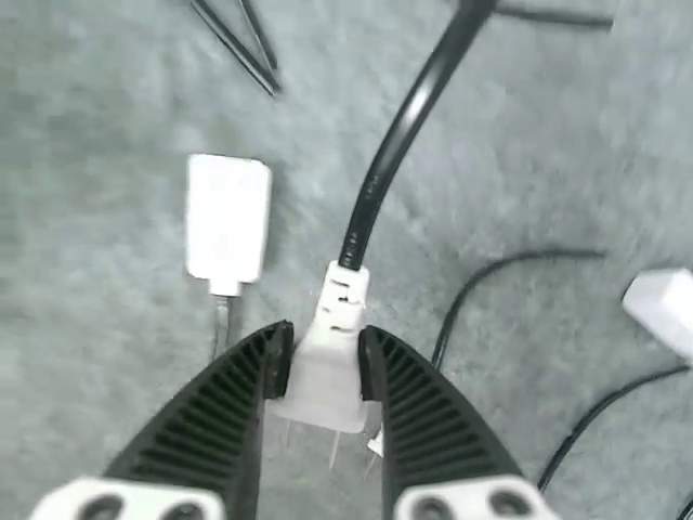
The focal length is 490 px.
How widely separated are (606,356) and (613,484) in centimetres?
7.3

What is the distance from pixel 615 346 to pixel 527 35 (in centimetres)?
16.1

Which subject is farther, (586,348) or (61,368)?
(586,348)

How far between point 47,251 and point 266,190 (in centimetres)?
9.5

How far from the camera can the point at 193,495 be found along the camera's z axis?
0.073 m

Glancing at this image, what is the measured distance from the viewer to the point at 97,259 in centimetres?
20.7

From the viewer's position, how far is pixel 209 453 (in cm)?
8.4

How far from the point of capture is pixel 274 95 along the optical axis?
8.27 inches

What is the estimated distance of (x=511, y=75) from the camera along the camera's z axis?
0.227m

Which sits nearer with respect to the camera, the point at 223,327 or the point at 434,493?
the point at 434,493

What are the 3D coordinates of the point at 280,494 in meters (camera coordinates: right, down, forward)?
(-0.036, 0.112, 0.234)

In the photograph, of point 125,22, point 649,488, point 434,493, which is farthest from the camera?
point 649,488

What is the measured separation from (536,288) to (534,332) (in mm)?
22

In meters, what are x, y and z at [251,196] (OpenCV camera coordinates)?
(-0.043, -0.026, 0.198)

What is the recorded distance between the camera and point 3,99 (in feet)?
0.634

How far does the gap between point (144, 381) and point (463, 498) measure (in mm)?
181

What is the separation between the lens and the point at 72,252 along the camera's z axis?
205 mm

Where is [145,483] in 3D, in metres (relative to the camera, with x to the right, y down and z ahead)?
(-0.032, 0.034, 0.075)

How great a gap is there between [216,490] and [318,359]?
46 millimetres

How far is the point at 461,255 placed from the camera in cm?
23.5

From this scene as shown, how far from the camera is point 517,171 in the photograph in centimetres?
23.4

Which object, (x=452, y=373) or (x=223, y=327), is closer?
(x=223, y=327)

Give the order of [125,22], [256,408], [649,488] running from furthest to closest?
[649,488] → [125,22] → [256,408]
